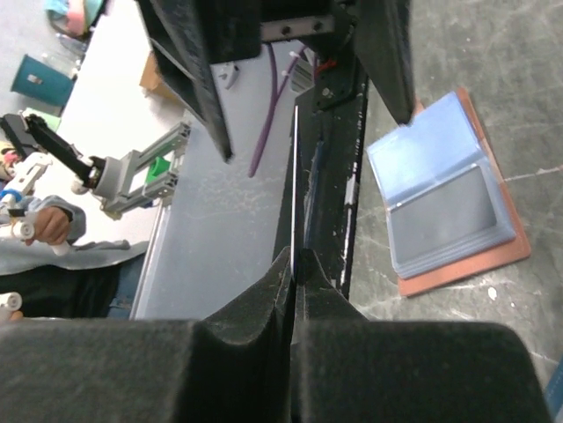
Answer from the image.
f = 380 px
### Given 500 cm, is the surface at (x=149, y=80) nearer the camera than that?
yes

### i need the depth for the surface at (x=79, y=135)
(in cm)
about 245.2 cm

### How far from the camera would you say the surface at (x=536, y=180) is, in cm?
about 25.4 cm

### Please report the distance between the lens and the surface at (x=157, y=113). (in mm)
about 2752 mm

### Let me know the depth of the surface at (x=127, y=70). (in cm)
about 267.3 cm

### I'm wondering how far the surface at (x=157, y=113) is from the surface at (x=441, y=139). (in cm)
about 271.1 cm

